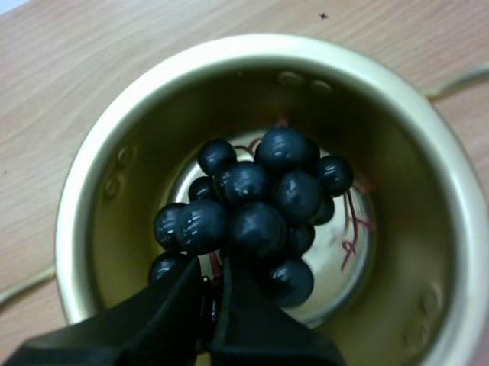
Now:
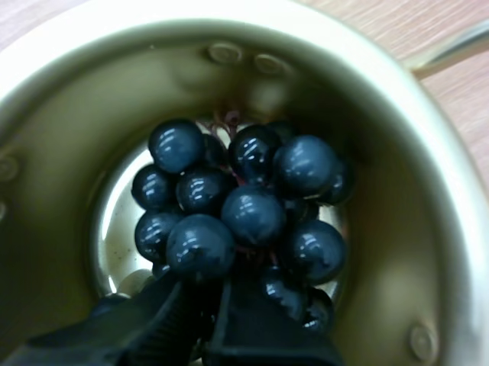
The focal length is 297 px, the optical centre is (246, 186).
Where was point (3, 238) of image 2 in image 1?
[119, 208]
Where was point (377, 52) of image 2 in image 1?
[408, 87]
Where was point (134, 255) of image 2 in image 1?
hidden
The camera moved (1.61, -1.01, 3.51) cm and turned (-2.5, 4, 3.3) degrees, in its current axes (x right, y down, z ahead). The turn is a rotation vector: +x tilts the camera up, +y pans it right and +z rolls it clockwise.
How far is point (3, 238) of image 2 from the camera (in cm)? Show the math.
Same point in image 1: (119, 208)
Lens distortion: small
With the camera's turn undone = (119, 208) rotated by (2.5, -4, -3.3) degrees = (95, 204)
Shift in x = 95 - 3 = 92 px
Pixels from centre = 95 - 246 = -151 px
Depth = (focal length * move right - pixels from centre * move ahead) / shift = (297 * 1.61 - (-151) * 3.51) / 92 = (478.17 - (-530.01)) / 92 = 1008.18 / 92 = 11.0 cm
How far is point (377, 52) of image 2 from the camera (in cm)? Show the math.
Same point in image 1: (408, 87)
Lens distortion: small
With the camera's turn undone = (408, 87) rotated by (2.5, -4, -3.3) degrees = (378, 68)
Shift in y = 68 - 52 = 16 px
Pixels from centre = 68 - 186 = -118 px
Depth = (focal length * move down - pixels from centre * move ahead) / shift = (297 * (-1.01) - (-118) * 3.51) / 16 = (-299.97 - (-414.18)) / 16 = 114.21 / 16 = 7.1 cm
